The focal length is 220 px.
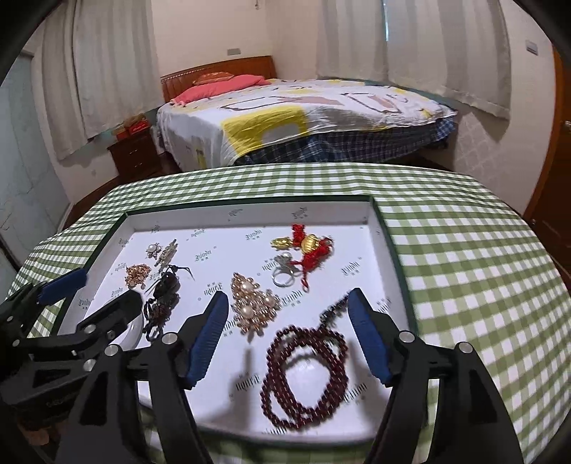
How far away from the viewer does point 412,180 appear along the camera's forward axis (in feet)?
1.090

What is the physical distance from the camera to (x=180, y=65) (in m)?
1.567

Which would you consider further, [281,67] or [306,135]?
[281,67]

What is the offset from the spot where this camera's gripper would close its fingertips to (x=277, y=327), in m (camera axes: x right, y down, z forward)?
(-0.009, 0.031, 0.027)

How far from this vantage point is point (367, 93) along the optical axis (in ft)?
2.704

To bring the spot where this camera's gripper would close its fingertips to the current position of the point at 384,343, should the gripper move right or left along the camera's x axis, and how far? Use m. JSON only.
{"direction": "right", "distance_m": 0.035}

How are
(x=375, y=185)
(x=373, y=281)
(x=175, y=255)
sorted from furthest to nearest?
(x=375, y=185) → (x=175, y=255) → (x=373, y=281)

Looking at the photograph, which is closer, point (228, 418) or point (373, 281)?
point (228, 418)

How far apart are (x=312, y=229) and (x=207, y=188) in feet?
0.772

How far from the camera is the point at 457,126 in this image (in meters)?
0.971

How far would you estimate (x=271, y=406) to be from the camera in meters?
0.110

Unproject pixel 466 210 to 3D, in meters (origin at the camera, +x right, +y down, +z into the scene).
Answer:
(0.258, -0.041, 0.238)

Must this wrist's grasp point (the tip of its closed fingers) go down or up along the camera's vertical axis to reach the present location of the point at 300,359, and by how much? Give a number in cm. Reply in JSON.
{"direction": "down", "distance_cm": 4.7}

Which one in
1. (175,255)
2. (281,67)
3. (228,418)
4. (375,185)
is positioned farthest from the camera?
(281,67)

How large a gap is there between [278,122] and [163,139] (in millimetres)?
1660

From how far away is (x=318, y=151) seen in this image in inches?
21.17

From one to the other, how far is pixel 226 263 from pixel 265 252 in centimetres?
4.1

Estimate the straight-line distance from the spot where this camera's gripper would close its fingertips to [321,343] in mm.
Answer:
41

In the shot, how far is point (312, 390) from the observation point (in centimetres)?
11.7

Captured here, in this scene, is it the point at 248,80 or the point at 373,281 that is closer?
the point at 373,281

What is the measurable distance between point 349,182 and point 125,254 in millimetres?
350

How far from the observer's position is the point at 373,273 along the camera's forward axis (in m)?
0.183

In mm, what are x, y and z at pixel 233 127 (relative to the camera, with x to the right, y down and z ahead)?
(-119, -242, 421)

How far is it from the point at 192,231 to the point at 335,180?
23.5 cm

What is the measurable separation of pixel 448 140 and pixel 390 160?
793 millimetres

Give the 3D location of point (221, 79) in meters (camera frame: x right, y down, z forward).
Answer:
(-0.647, -1.526, 1.608)

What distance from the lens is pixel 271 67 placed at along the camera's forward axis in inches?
83.15
